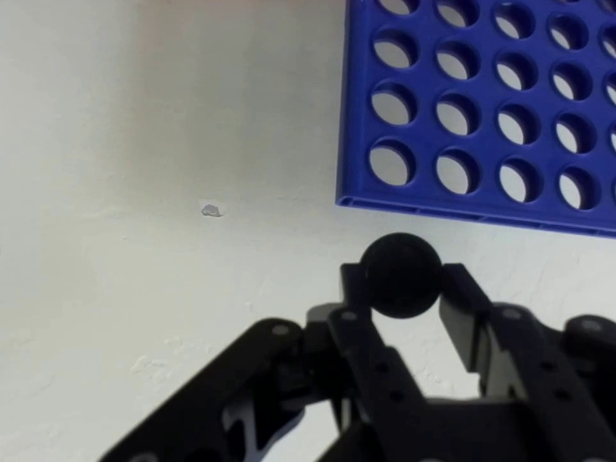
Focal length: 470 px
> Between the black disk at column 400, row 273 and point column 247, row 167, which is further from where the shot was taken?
Point column 247, row 167 is the farther one.
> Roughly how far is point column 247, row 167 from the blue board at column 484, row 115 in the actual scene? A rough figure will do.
0.17 meters or so.
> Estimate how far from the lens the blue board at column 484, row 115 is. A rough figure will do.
Roughly 0.23 meters from the viewpoint.
